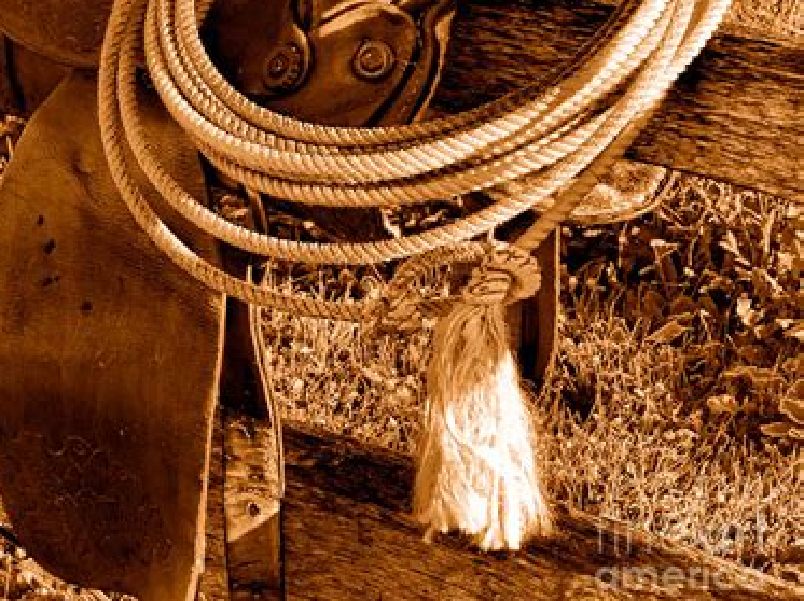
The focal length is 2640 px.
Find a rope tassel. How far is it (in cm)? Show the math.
Location: (481, 418)
Edges: (479, 546), (498, 248)
Size in the image = sqrt((498 - 479)^2 + (546 - 248)^2) = 299 px
Actual size: about 20.3 cm
Distance from the camera = focal length * actual size / size in the image = 2640 * 20.3 / 299 = 179.2 cm
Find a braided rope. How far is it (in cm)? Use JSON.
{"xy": [423, 154], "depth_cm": 165.2}
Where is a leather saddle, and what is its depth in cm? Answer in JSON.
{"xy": [18, 26], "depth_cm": 193.6}
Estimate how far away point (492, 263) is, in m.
1.695
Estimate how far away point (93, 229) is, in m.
1.915
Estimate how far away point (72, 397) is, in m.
1.948
